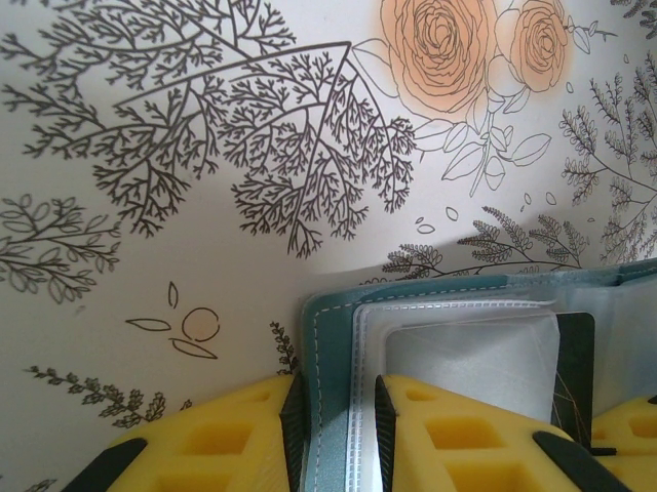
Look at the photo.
Prompt: I want to know how far the point at [567, 337] is from the camera.
[A] 5.5 cm
[B] 11.0 cm
Response: [B]

Prompt: Work out how far the point at [425, 342] is from the camera's viewpoint.
[A] 62.3 cm
[B] 34.0 cm
[C] 10.1 cm
[D] 18.5 cm
Response: [C]

Prompt: Looking at this photo, what's the depth of the point at [596, 312]?
[A] 18.7 cm
[B] 12.1 cm
Response: [B]

Prompt: How far away from the viewer does the point at [88, 164] sit?
[A] 13.8 cm
[B] 6.6 cm
Response: [B]

Prompt: From where this photo was taken, how far away is the point at [307, 428]?
[A] 9.3 cm
[B] 5.2 cm
[C] 2.9 cm
Response: [A]

